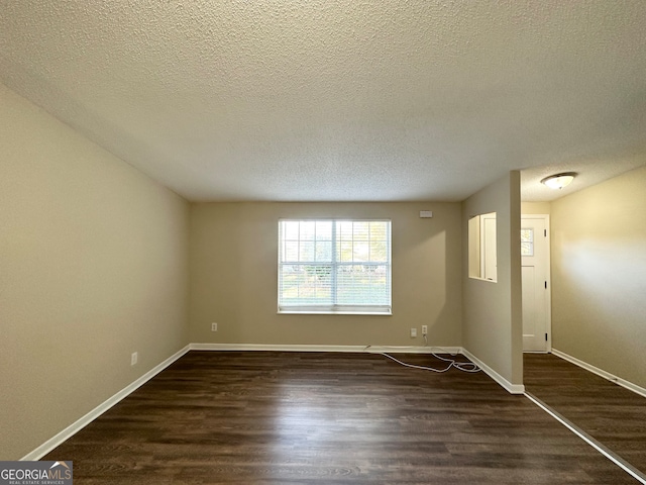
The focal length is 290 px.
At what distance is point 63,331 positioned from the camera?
6.72 ft

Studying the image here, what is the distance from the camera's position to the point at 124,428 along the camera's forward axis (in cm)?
225

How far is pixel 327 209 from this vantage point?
4.30 meters

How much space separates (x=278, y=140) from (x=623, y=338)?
420 cm

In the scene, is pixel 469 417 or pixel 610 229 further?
pixel 610 229

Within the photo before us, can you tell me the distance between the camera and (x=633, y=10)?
1086 millimetres

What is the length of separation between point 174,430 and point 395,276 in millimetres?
3153

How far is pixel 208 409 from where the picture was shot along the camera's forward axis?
2.57 m

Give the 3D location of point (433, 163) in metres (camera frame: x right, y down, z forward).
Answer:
(1.03, -0.74, 2.68)

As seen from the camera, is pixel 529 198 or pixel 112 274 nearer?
pixel 112 274

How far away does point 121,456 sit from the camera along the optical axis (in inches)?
76.9

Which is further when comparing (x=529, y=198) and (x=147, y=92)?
(x=529, y=198)

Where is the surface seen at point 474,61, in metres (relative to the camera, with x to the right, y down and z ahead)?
(0.71, -0.85, 1.34)

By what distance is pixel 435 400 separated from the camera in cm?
275

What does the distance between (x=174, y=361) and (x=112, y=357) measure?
1.26 metres

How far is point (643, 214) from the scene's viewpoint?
2.95 m

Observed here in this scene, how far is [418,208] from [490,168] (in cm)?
148

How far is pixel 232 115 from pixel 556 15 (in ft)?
5.46

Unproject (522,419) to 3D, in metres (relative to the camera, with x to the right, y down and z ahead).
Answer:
(1.70, 1.51, 2.44)

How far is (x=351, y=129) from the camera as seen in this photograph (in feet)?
6.63

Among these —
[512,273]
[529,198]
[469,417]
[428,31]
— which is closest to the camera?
[428,31]

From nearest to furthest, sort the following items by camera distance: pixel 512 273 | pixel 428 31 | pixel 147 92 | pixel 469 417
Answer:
pixel 428 31
pixel 147 92
pixel 469 417
pixel 512 273

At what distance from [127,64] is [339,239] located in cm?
333
